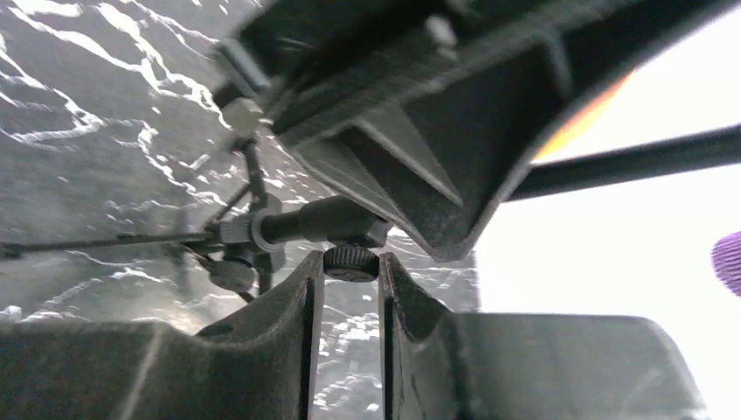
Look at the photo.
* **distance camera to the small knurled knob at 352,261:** 13.6 cm
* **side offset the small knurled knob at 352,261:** right 0.1 cm
